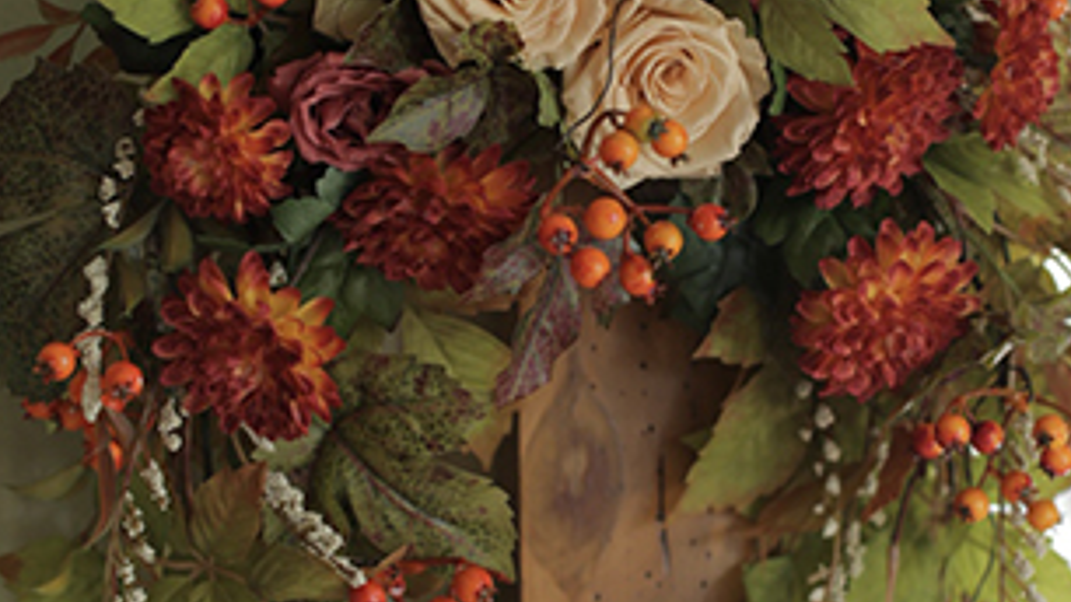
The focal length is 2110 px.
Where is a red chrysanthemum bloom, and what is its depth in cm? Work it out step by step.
Pixel: (435, 211)
Edges: (341, 232), (537, 187)
Span in the image = √((537 − 341)² + (232 − 187)²) = 201 px
Physical span ≈ 5.9 cm
Depth = focal length × physical span ÷ span in the image = 2110 × 5.9 ÷ 201 = 61.9 cm
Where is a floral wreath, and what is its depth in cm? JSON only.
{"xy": [463, 222], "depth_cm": 62.1}
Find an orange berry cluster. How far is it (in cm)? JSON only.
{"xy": [1016, 470], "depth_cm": 64.9}
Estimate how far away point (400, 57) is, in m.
0.613
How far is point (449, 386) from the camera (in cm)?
62.7
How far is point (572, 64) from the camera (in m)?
0.613
